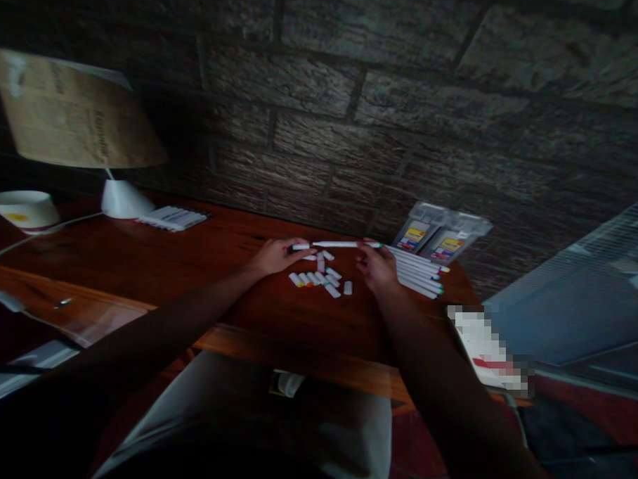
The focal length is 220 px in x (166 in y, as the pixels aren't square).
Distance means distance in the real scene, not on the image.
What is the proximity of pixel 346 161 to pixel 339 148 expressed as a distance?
1.47 inches

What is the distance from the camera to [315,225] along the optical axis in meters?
0.652

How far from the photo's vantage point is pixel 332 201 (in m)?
0.580

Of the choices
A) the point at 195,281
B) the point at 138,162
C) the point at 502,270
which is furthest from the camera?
the point at 502,270

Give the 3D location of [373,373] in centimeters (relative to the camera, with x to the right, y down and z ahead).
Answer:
(9.5, 30.7, 37.4)

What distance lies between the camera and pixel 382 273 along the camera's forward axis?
37.2cm

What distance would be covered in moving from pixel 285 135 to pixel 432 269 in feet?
1.693

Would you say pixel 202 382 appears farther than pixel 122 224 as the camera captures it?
No

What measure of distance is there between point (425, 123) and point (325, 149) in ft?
0.669

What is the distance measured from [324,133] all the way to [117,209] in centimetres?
49.2

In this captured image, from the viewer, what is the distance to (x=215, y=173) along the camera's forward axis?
1.991 feet

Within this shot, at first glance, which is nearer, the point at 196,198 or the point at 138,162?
the point at 138,162

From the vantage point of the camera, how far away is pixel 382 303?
35.7 cm

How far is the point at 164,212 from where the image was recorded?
0.538m

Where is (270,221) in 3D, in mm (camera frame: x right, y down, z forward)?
(-133, -66, 631)

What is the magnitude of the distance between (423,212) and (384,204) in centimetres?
10.3

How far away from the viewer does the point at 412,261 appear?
51.9cm

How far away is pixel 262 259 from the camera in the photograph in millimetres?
385

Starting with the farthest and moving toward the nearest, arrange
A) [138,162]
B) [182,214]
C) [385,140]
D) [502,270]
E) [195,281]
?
[502,270] > [182,214] > [385,140] > [138,162] > [195,281]

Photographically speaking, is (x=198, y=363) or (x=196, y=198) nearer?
(x=198, y=363)

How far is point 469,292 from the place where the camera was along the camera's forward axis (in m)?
0.487

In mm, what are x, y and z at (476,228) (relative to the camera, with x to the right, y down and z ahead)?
(335, -31, 470)

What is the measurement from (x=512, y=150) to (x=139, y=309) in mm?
699
